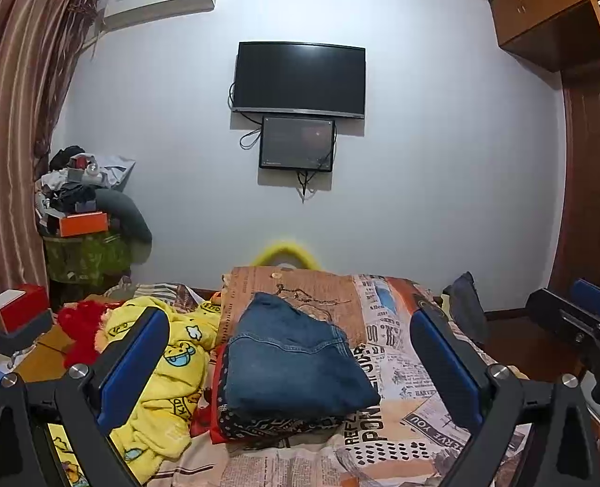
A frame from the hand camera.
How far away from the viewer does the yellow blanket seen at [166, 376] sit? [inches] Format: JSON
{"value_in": 19.0}

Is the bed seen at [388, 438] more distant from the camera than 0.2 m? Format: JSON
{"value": true}

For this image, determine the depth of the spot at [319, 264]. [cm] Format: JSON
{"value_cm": 171.4}

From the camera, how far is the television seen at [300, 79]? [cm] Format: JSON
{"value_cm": 140.1}

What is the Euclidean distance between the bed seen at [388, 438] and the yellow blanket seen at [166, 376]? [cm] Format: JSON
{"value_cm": 42.0}

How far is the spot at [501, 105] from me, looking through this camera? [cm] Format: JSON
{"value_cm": 148.4}

